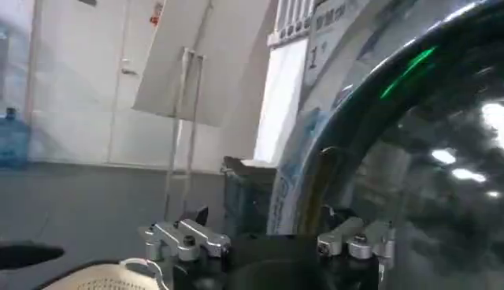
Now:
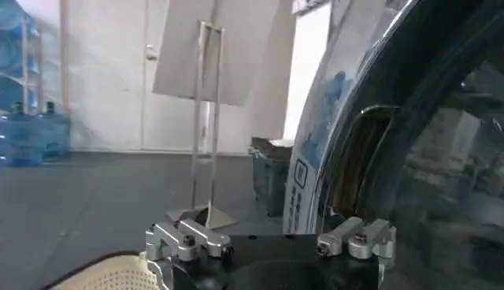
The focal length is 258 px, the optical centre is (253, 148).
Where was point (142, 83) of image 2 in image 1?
[114, 96]
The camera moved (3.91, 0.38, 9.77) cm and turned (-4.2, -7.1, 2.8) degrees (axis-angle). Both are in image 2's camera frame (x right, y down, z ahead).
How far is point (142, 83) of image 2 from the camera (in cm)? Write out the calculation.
Match in image 1: (114, 96)
Lens distortion: small
Corrected for the turn = (114, 96) rotated by (4.2, 7.1, -2.8) degrees = (148, 85)
Shift in x = 148 - 142 = 6 px, too small to triangulate
Estimated depth ~ 300.4 cm
